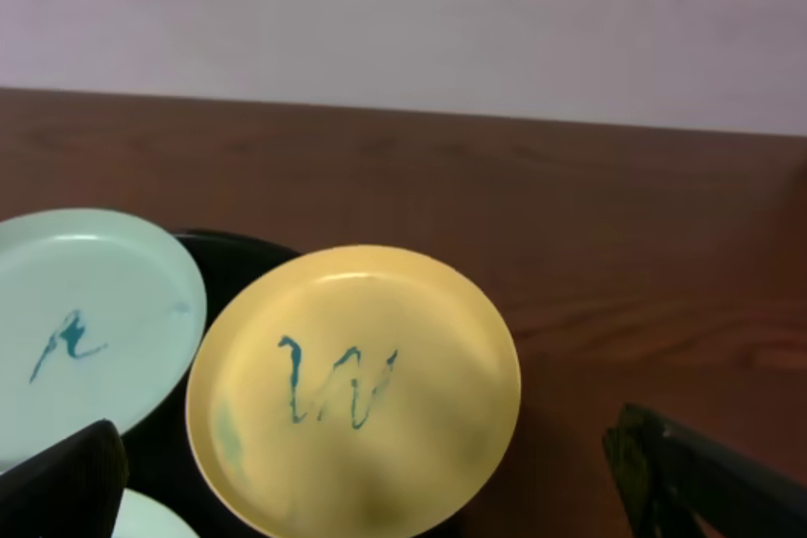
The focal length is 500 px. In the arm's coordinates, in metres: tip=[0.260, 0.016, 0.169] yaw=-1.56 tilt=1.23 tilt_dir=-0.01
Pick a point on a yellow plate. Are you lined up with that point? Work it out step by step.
Yellow plate: pixel (352, 406)
Going straight down, the gripper lands: below the picture
Offset right in the picture ≈ 0.008 m
Offset up in the picture ≈ 0.106 m
Picture right, in the arm's axes = (cos(yaw), sin(yaw)) = (cos(-1.56), sin(-1.56)) = (0.011, -1.000)
Picture up, in the arm's axes = (-sin(yaw), cos(yaw)) = (1.000, 0.011)
Move = offset right · picture right + offset up · picture up = 0.008 · (0.011, -1.000) + 0.106 · (1.000, 0.011) = (0.106, -0.007) m
Goal = tip + move = (0.260, 0.016) + (0.106, -0.007) = (0.366, 0.009) m
Distance to move = √(0.106² + (-0.007)²) = 0.106 m
Lined up (within 0.02 m)? 0.106 ≥ 0.02, so no
